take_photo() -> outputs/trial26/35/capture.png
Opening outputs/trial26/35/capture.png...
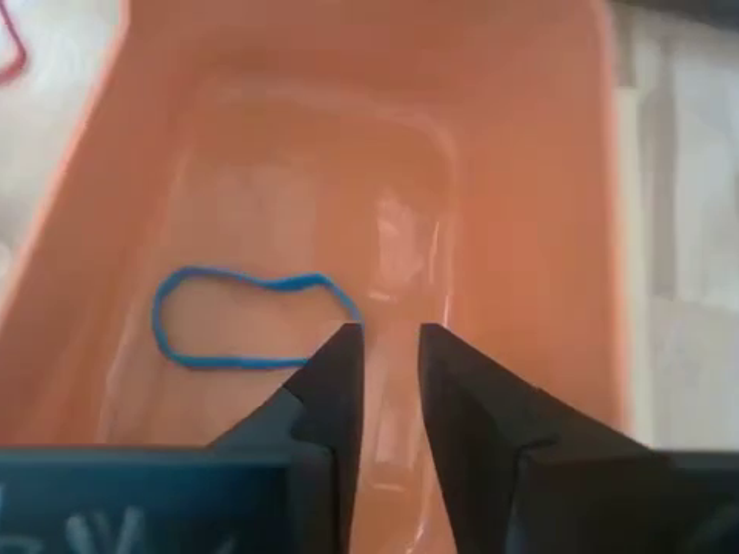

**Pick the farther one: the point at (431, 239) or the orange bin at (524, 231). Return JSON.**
{"estimate": "point at (431, 239)"}

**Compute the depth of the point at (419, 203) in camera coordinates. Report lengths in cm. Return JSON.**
{"estimate_cm": 20.4}

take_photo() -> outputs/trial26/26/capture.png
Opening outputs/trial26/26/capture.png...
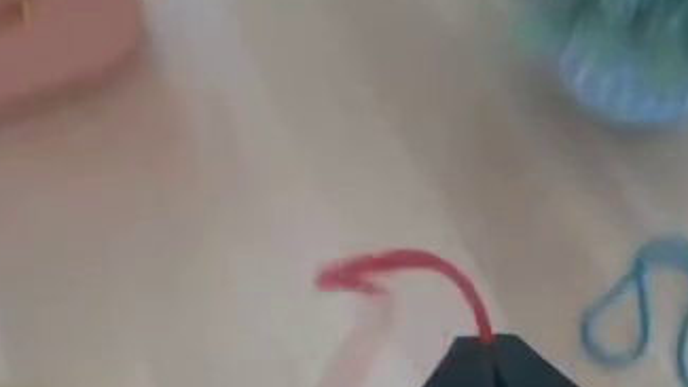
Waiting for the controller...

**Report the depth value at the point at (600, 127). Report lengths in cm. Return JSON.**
{"estimate_cm": 33.3}

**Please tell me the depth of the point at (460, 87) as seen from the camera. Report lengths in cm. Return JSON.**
{"estimate_cm": 34.3}

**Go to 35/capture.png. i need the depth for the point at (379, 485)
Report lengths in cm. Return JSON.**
{"estimate_cm": 16.3}

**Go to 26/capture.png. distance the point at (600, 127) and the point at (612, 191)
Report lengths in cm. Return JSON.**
{"estimate_cm": 3.6}

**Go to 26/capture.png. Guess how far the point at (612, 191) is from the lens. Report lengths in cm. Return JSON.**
{"estimate_cm": 31.4}

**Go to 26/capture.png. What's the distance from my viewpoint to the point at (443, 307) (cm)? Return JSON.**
{"estimate_cm": 28.3}

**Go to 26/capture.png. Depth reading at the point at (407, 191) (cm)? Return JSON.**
{"estimate_cm": 31.1}

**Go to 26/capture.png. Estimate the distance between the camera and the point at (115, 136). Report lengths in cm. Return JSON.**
{"estimate_cm": 32.2}

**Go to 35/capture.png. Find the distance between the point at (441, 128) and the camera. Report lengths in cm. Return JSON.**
{"estimate_cm": 21.4}

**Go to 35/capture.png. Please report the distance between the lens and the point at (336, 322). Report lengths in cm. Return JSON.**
{"estimate_cm": 18.0}

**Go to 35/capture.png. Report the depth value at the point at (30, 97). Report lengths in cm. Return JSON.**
{"estimate_cm": 18.9}

